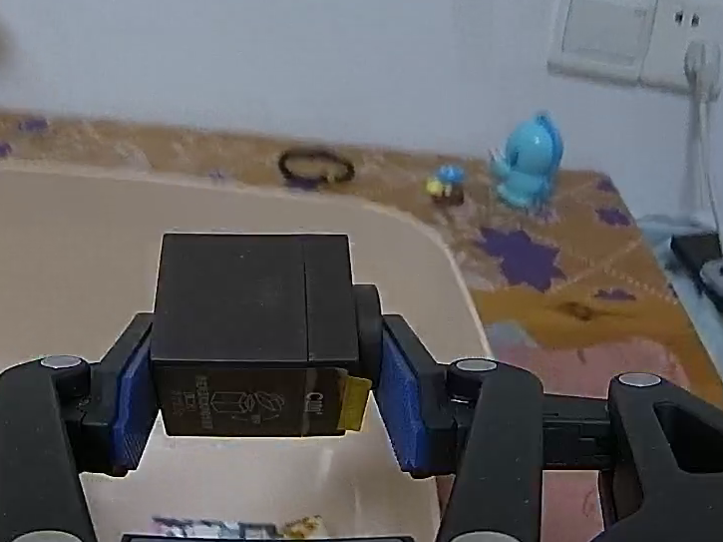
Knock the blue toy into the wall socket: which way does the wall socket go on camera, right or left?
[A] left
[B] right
[B]
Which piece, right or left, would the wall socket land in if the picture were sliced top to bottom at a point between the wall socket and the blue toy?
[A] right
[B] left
[A]
